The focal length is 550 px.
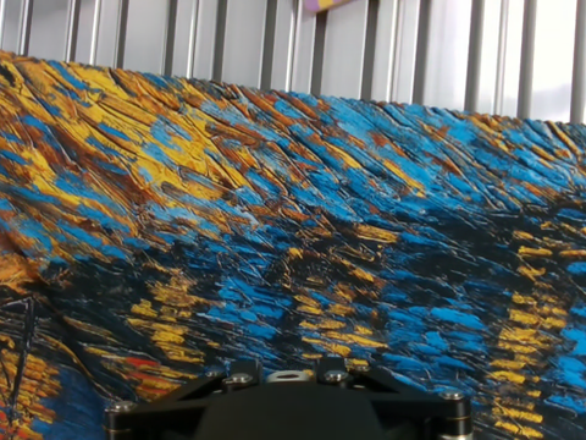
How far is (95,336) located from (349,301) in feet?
0.654

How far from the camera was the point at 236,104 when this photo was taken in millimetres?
445

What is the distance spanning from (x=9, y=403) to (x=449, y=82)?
436 mm

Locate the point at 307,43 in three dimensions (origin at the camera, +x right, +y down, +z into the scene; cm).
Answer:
(1.1, -14.3, 44.8)

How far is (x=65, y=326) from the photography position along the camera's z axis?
0.435 m

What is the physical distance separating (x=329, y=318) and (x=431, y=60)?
220 mm

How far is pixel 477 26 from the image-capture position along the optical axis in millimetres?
441

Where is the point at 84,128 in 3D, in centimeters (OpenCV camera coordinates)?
(-17.0, -7.4, 45.2)

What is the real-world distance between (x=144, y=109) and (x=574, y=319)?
0.377m

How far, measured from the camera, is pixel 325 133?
1.450 feet

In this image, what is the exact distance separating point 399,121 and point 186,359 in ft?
0.833

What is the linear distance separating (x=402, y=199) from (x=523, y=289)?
115mm

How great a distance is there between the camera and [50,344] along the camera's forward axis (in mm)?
443

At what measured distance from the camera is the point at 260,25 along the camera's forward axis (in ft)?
1.481

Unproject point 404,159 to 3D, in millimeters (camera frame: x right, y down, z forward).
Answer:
(89, -48, 438)

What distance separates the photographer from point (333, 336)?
434 mm

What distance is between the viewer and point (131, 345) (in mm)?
433

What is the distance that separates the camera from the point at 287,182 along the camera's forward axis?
442 millimetres
